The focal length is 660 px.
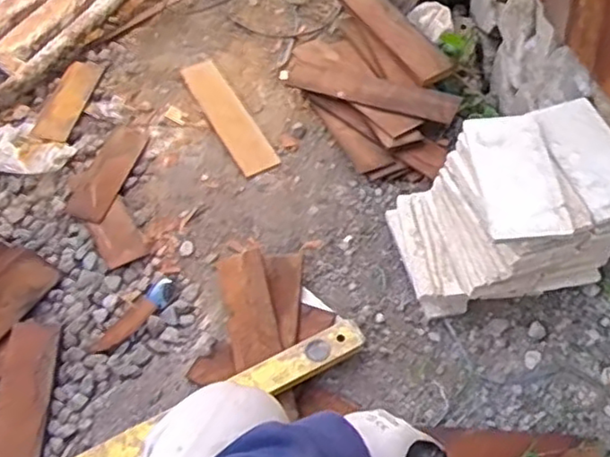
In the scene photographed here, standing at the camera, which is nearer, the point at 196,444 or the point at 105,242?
the point at 196,444

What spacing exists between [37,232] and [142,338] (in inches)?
13.12

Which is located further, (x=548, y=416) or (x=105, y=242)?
(x=105, y=242)

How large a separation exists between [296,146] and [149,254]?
36.5 cm

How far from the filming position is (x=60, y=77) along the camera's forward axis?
154.4 centimetres

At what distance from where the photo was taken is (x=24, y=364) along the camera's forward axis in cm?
109.9

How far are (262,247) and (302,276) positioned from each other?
0.110m

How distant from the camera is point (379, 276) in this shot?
113.4cm

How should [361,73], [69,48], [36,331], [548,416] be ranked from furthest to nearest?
[69,48] > [361,73] > [36,331] > [548,416]

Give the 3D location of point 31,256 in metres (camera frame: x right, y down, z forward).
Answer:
(-0.497, 0.051, 1.188)

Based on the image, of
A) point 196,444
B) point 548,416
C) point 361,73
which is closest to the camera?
point 196,444

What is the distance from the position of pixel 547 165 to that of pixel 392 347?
36.7 centimetres

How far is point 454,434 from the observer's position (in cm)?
97.1

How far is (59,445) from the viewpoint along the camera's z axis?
1024 millimetres

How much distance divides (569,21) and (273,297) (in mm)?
615

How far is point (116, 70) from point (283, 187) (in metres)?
0.557

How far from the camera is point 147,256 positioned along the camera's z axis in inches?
48.27

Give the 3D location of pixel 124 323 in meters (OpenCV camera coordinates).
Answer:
(-0.316, 0.167, 1.144)

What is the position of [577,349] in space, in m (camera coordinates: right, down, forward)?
(0.415, 0.184, 1.021)

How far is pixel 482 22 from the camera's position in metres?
1.457

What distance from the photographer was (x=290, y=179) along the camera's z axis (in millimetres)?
1294

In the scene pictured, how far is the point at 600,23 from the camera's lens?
34.96 inches

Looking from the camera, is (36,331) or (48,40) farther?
(48,40)
